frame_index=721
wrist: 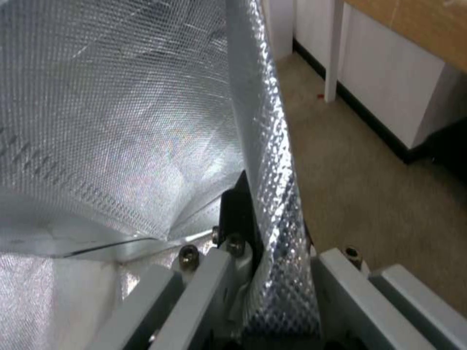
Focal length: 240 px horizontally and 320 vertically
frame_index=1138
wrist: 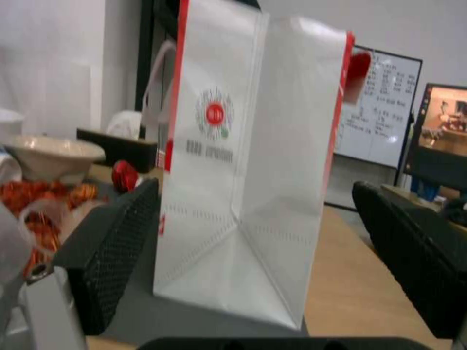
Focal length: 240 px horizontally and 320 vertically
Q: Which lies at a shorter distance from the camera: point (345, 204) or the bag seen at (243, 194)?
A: The bag seen at (243, 194).
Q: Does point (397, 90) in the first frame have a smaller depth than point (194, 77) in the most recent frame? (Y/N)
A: N.
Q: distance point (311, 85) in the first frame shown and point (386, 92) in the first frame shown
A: About 432 mm.
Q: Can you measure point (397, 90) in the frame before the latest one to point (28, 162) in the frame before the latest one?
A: About 1111 mm.
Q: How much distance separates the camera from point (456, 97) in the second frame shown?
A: About 1068 mm.
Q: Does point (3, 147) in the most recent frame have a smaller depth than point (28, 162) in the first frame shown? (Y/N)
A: N.
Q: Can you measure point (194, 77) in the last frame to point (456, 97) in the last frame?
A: About 1338 mm.
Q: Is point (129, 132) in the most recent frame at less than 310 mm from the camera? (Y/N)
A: N.
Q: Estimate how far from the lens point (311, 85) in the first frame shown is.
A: About 1333 mm.
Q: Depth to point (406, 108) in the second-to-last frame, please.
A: About 901 mm.
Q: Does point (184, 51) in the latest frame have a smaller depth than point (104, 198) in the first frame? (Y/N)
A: N.
